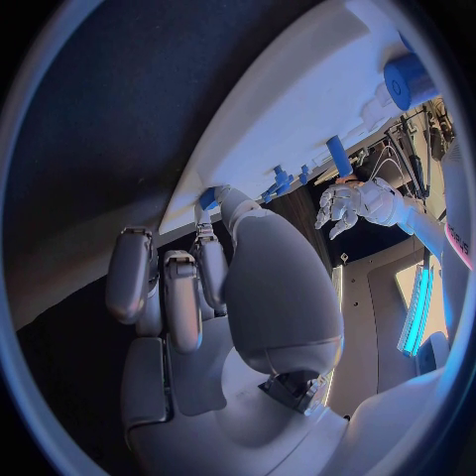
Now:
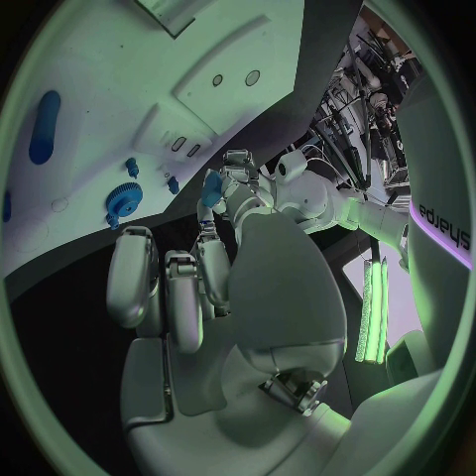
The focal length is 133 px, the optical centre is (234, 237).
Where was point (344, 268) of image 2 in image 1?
[397, 274]
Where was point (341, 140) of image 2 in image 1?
[408, 146]
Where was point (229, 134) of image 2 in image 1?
hidden
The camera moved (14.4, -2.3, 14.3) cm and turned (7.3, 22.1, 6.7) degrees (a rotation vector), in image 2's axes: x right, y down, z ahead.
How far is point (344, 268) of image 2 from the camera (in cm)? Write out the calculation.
Same point in image 1: (397, 274)
Lens distortion: too large to triangulate
Estimated depth ≈ 183.7 cm
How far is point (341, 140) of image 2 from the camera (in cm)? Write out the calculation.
Same point in image 1: (408, 146)
Lens distortion: too large to triangulate
Estimated depth ≈ 53.9 cm
